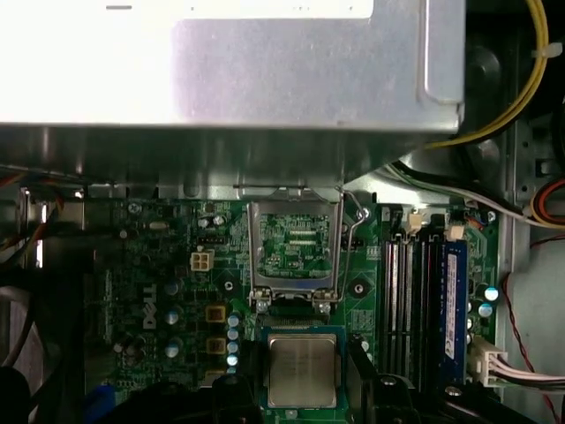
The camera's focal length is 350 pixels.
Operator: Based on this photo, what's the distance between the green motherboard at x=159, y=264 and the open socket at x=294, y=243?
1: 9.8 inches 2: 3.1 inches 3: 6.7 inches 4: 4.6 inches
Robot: 2
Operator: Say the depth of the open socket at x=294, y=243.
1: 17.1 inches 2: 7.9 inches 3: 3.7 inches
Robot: 2
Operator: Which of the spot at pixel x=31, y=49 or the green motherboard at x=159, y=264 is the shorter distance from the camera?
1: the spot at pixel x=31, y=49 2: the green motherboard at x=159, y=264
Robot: 1
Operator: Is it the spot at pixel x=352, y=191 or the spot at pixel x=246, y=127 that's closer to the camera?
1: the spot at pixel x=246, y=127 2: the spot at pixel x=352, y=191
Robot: 1
